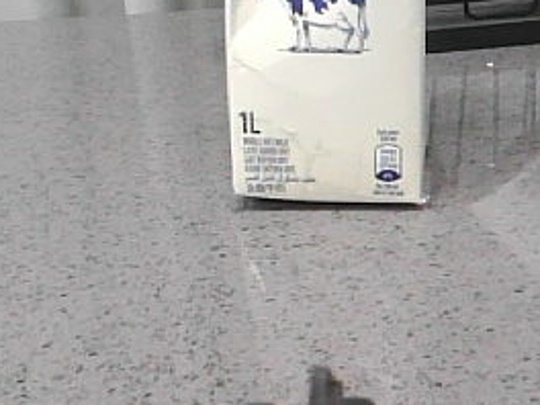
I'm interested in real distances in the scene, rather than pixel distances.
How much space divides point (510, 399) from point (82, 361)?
0.411 ft

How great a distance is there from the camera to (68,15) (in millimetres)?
782

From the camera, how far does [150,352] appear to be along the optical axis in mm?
300

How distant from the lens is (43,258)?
1.212 ft

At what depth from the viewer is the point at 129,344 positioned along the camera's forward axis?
1.005 ft

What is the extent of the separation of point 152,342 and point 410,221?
0.382ft

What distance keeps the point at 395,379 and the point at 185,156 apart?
0.690ft

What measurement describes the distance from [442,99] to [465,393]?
0.267 meters

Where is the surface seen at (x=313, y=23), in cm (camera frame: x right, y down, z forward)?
(1.6, -6.4, 35.9)

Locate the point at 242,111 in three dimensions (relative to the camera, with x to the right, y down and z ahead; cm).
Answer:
(-1.0, -3.4, 37.6)

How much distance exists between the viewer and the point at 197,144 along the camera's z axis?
474 millimetres

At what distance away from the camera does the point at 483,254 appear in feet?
1.127

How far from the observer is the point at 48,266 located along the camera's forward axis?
362 millimetres

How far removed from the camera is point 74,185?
438 millimetres

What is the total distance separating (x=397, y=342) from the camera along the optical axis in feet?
0.966

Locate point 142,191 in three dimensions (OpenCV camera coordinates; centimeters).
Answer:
(-5.4, -0.5, 42.4)
